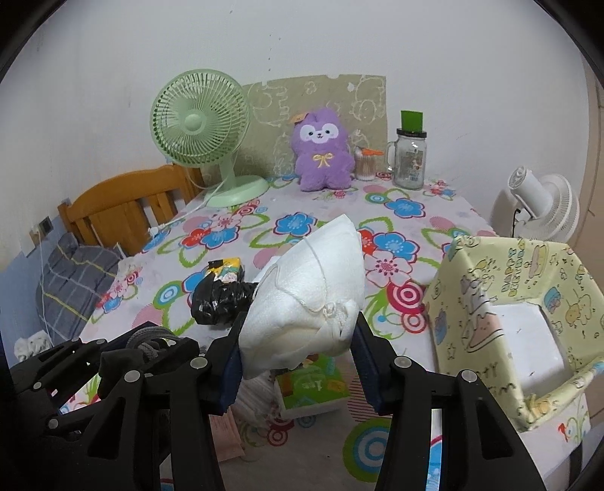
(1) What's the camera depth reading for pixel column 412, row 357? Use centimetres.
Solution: 18.9 centimetres
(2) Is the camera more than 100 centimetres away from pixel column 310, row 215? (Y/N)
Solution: N
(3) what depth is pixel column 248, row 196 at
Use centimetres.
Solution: 52.5 centimetres
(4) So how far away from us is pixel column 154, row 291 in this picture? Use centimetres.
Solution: 30.5 centimetres
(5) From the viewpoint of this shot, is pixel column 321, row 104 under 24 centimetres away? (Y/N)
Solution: N
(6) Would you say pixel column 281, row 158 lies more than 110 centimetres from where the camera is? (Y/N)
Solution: N
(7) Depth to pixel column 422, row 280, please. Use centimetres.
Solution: 26.4 centimetres
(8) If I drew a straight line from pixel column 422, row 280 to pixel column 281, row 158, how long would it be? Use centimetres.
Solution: 51.7 centimetres
